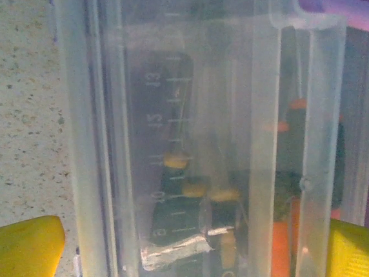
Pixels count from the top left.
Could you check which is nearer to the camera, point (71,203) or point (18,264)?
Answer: Point (18,264)
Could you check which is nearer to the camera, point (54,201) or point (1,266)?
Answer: Point (1,266)
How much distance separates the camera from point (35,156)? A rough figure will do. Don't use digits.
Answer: Eighteen centimetres
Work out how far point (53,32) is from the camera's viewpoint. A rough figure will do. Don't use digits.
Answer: Seventeen centimetres
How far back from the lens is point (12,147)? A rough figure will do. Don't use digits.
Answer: Seventeen centimetres
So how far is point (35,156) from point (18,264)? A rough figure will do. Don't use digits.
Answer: Twelve centimetres
